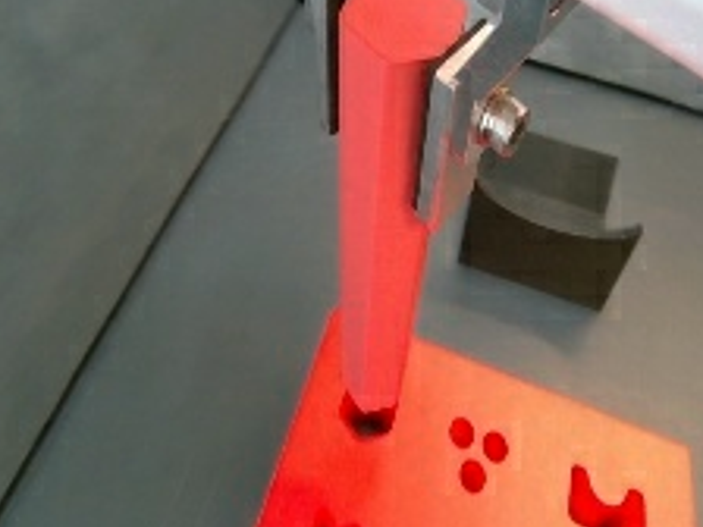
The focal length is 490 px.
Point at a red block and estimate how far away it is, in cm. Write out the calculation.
Pixel: (547, 519)
Endpoints: (274, 481), (688, 481)
Span in pixels = 688 - 274 = 414 px
Real span ≈ 23.9 cm
Depth = focal length × real span / span in pixels = 490 × 23.9 / 414 = 28.3 cm
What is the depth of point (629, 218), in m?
0.444
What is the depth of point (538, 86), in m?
0.533
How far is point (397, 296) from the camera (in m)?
0.186
